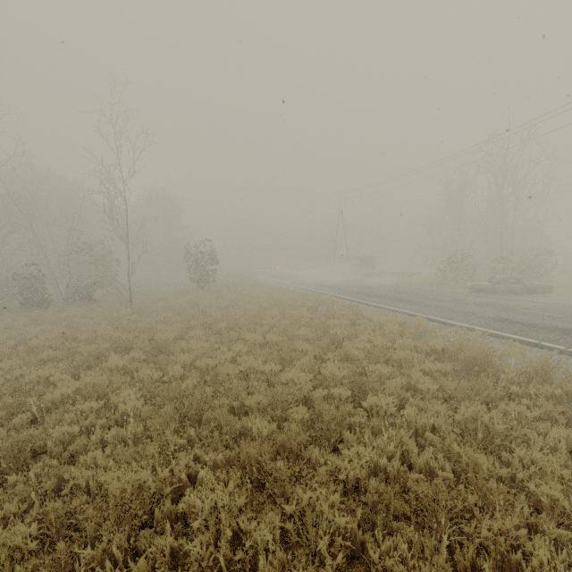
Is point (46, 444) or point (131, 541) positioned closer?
point (131, 541)

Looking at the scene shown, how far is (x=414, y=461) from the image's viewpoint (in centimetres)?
398

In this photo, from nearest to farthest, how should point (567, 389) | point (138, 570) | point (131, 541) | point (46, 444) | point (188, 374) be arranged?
1. point (138, 570)
2. point (131, 541)
3. point (46, 444)
4. point (567, 389)
5. point (188, 374)

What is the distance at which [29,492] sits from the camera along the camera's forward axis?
3760 mm

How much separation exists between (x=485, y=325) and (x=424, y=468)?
8.58 meters

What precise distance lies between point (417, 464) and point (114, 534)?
389 cm

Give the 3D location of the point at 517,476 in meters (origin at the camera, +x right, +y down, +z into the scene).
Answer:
(2.91, 2.39, 3.59)

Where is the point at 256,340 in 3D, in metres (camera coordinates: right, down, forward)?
(-0.98, 1.85, 9.65)

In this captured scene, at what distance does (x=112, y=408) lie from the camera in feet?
18.9

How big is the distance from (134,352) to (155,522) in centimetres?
596

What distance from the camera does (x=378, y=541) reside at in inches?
121

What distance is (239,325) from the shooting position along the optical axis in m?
12.0

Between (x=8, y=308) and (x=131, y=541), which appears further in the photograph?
(x=8, y=308)

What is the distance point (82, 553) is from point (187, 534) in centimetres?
108

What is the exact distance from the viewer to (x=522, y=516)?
3.11 meters

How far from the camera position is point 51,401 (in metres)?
6.27

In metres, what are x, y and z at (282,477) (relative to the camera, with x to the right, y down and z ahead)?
(-0.04, 2.50, 3.74)

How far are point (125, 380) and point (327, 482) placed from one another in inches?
221

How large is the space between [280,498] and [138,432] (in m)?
2.91

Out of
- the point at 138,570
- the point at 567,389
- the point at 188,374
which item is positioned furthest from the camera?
the point at 188,374

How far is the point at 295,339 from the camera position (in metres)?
10.1

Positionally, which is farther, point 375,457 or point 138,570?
point 375,457
